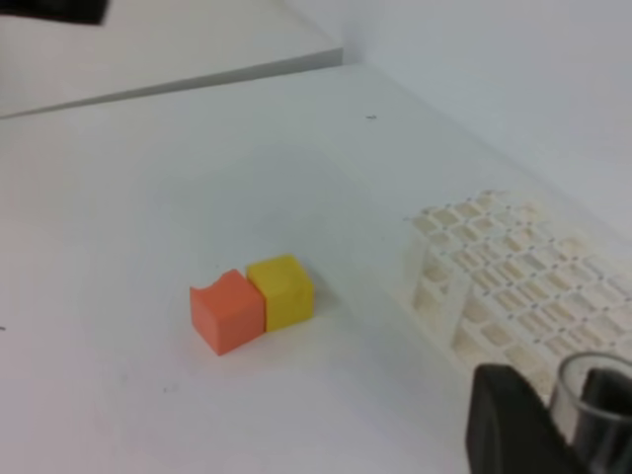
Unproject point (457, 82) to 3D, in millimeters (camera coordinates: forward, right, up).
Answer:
(631, 159, 180)

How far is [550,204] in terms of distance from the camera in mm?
541

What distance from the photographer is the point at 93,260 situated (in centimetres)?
44.9

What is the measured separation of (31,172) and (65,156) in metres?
0.036

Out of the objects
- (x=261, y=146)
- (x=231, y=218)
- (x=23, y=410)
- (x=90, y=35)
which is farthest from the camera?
(x=90, y=35)

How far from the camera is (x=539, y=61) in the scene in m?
0.538

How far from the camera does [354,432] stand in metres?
0.351

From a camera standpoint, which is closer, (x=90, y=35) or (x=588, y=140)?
(x=588, y=140)

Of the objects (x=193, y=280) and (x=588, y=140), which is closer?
(x=193, y=280)

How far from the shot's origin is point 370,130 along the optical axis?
627 millimetres

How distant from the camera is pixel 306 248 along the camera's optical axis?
0.476 meters

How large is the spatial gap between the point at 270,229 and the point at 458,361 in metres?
0.186

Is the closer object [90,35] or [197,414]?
[197,414]

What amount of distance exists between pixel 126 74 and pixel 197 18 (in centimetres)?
19.7

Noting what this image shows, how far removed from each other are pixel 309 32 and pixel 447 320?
555 millimetres

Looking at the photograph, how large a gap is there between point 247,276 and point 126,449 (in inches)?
5.16

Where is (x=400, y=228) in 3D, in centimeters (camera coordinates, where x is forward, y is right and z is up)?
(50.2, 8.0, 2.2)

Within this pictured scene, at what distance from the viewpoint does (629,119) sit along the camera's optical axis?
1.578 ft

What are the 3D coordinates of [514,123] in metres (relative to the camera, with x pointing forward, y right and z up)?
(0.581, 0.202, 0.126)

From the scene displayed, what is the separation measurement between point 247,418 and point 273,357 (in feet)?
0.156

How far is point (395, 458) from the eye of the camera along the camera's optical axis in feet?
1.116

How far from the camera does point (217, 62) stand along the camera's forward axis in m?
0.721

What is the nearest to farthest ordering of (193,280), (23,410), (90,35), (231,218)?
(23,410)
(193,280)
(231,218)
(90,35)
